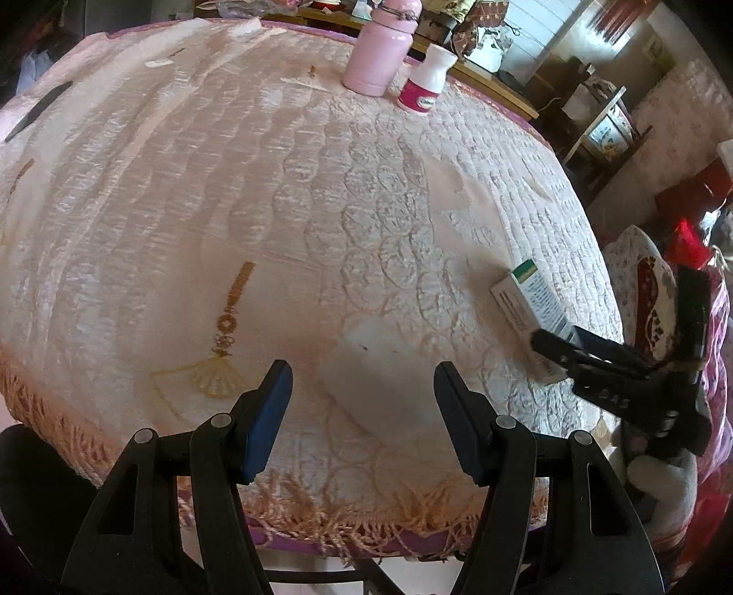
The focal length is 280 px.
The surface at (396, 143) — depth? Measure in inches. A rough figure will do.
11 inches
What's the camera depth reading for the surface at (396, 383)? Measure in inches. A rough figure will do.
6 inches
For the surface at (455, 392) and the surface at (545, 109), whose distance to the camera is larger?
the surface at (545, 109)
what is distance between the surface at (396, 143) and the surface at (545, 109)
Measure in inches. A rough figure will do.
66 inches
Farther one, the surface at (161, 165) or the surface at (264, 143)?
the surface at (264, 143)
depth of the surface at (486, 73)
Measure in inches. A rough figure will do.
41 inches
